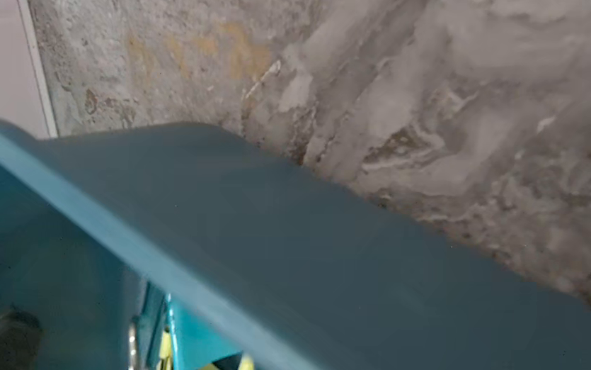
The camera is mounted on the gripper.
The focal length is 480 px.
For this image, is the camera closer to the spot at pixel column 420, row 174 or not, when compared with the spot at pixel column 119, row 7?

yes

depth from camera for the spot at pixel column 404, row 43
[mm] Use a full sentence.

Seen from the camera, the spot at pixel column 404, row 43 lies at a depth of 100 mm.

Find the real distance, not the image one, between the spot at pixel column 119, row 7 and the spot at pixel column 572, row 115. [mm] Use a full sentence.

As the crow flies, the spot at pixel column 119, row 7 to the spot at pixel column 572, row 115 is 125 mm.

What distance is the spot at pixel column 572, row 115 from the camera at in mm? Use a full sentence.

The estimated depth of the spot at pixel column 572, row 115 from the camera is 87 mm.

